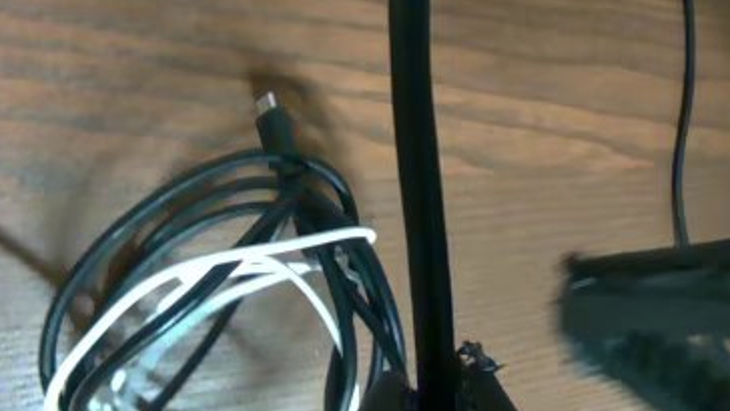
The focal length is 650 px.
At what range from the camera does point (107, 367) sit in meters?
0.229

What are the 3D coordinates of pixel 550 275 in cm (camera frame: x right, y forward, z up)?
(9.2, 31.6, -3.5)

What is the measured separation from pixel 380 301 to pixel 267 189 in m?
0.061

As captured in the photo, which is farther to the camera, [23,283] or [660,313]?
[23,283]

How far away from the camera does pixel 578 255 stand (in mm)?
321

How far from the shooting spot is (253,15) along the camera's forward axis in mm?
251

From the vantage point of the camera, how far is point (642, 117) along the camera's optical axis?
1.072ft

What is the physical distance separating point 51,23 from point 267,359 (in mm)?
146

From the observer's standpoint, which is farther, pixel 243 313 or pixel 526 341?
pixel 526 341

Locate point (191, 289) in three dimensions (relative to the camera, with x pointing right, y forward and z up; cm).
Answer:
(-6.0, 23.6, -2.9)

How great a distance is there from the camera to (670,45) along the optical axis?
32.8 cm

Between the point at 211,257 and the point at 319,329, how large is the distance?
0.066m

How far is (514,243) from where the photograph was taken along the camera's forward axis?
1.005 feet

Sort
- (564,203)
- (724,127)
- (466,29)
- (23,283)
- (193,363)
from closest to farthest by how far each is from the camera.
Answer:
(23,283), (193,363), (466,29), (564,203), (724,127)

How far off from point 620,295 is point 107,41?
192 millimetres

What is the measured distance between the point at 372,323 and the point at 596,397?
0.524 ft

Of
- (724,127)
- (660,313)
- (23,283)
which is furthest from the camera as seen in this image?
(724,127)

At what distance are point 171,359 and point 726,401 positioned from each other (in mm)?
194

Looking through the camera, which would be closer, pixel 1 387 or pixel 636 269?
pixel 636 269

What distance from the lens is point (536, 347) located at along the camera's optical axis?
1.043 feet

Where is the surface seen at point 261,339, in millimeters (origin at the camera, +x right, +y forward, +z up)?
(-40, 267, -53)

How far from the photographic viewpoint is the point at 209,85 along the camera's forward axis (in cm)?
24.8

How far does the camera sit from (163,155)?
24.6cm
